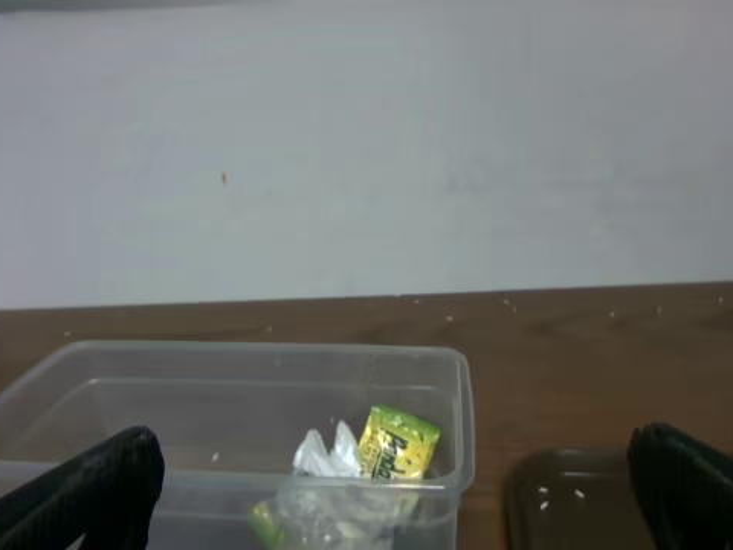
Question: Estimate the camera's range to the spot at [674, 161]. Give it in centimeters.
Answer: It's about 57.4 cm away.

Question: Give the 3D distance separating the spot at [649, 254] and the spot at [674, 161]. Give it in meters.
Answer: Best guess: 0.122 m.

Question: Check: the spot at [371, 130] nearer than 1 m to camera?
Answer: yes

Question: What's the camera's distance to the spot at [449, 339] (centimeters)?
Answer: About 55.7 cm from the camera.

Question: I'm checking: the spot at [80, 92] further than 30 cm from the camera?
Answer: yes

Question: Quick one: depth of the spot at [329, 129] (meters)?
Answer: I'd estimate 0.585 m.

